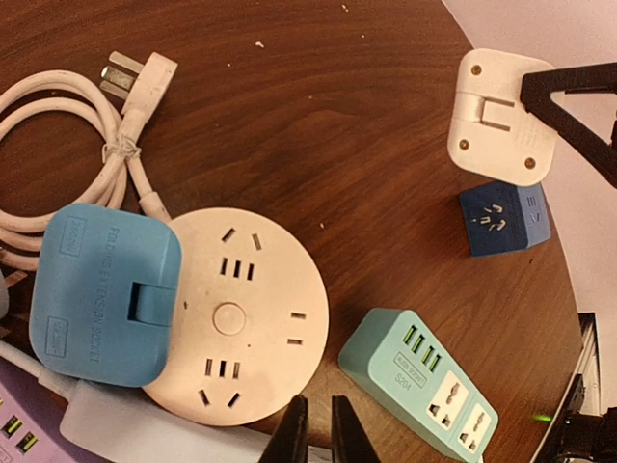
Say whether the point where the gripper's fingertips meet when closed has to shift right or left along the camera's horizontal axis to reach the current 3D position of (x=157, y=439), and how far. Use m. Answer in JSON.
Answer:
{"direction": "left", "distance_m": 0.063}

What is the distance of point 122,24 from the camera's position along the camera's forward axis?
0.501ft

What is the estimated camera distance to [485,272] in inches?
10.84

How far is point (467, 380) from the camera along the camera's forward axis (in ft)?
0.659

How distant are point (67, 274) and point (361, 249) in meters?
0.168

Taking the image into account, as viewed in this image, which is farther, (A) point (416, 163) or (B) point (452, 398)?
(A) point (416, 163)

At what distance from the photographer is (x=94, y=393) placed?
9.4 cm

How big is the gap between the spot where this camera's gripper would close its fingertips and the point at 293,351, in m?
0.056

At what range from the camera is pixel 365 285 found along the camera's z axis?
0.684ft

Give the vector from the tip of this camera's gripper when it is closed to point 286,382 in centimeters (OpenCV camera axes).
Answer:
(-1.5, 1.4, 5.0)

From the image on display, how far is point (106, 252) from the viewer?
0.335 feet

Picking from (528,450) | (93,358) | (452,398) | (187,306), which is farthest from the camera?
(528,450)

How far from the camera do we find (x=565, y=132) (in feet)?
0.365

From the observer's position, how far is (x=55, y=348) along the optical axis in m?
0.087

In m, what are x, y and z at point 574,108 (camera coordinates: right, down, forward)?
(0.348, -0.180, 0.318)

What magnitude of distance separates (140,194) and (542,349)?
1.445 feet

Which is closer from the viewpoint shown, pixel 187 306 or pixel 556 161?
pixel 187 306

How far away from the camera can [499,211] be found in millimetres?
234

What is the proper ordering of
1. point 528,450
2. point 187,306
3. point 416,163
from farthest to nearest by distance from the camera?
1. point 528,450
2. point 416,163
3. point 187,306

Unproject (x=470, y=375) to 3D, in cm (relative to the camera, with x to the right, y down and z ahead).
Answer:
(13.7, 11.9, 24.9)

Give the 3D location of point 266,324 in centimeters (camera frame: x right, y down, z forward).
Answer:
(-2.3, 3.8, 14.4)

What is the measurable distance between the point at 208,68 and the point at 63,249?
0.143 metres

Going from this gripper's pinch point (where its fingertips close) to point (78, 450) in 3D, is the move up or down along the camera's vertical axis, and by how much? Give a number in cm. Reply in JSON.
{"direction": "down", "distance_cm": 3.6}

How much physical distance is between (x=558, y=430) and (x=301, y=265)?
472 millimetres

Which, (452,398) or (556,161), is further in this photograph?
(556,161)

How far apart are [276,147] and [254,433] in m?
0.165

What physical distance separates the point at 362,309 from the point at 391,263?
4.0cm
